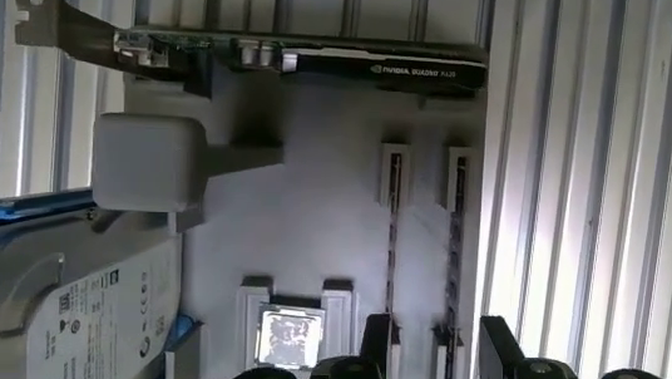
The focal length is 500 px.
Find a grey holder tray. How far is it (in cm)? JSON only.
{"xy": [301, 210], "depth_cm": 28.5}
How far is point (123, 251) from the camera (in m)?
0.220
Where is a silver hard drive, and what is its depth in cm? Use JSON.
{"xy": [87, 346], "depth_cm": 19.7}
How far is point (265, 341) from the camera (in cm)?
27.9
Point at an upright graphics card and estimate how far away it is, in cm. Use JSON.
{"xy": [364, 62], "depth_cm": 20.9}
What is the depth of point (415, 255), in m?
0.290
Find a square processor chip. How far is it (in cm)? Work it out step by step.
Location: (287, 334)
Edges: (258, 333), (322, 341)
Size in pixels = sqrt((322 - 258)^2 + (341 - 333)^2) = 64 px
Physical size ≈ 3.6 cm
Depth = focal length * physical size / size in pixels = 500 * 3.6 / 64 = 28.1 cm
